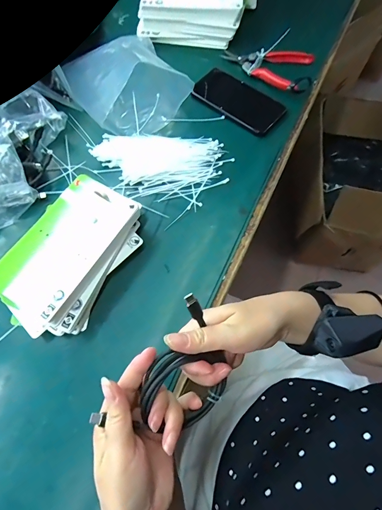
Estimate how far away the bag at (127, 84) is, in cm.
52.3
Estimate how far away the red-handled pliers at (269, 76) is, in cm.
53.4
